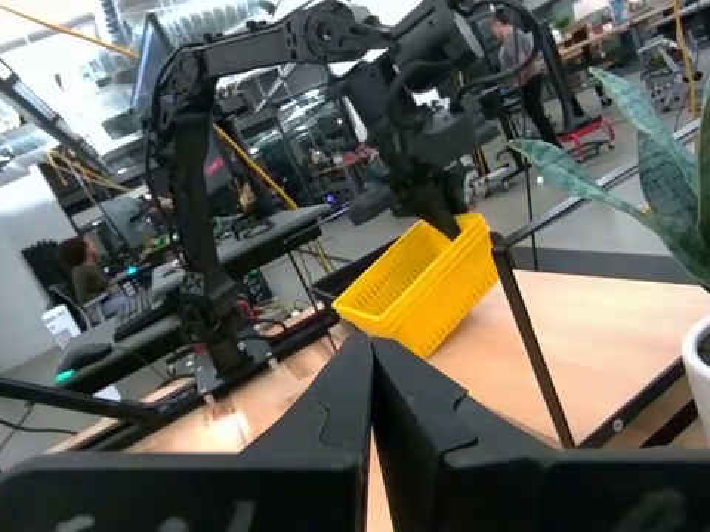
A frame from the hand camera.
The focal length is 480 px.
what depth is the spot at pixel [241, 52] at 52.9 centimetres
Find the distance between the spot at pixel [613, 396] and the spot at pixel [525, 336]. 11.4 centimetres
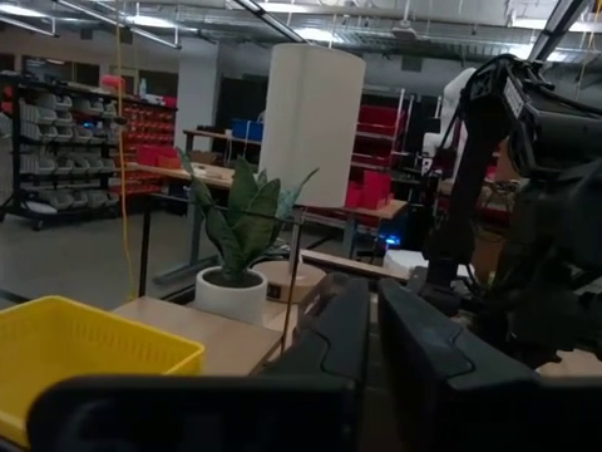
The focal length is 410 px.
what depth is the spot at pixel [105, 146] at 437.1 centimetres
Find the distance between the spot at pixel [228, 78] and the spot at pixel [97, 265]. 294.2 centimetres
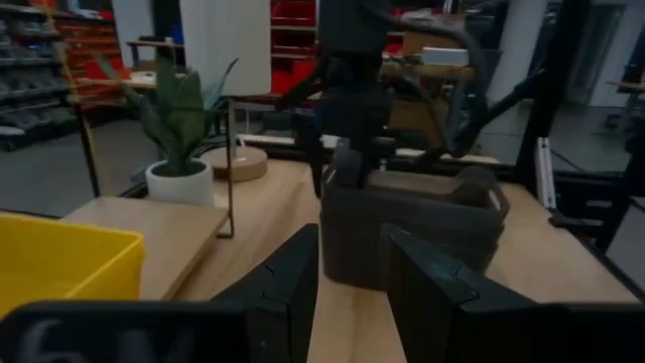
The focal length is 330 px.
what depth is the spot at pixel [354, 277] at 37.7 centimetres
Find the distance between the spot at pixel [621, 43] and the spot at pixel [583, 281]. 602.1 centimetres
